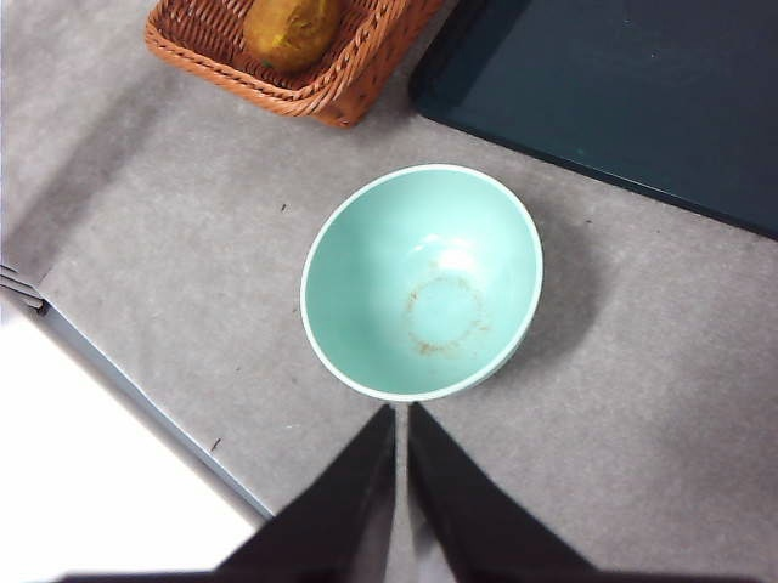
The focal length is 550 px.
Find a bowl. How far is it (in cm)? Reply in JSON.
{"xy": [422, 282], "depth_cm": 31.8}
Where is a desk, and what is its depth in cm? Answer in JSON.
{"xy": [632, 413], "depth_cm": 25.8}
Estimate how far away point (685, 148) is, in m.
0.289
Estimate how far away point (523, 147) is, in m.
0.319
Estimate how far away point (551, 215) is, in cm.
30.6
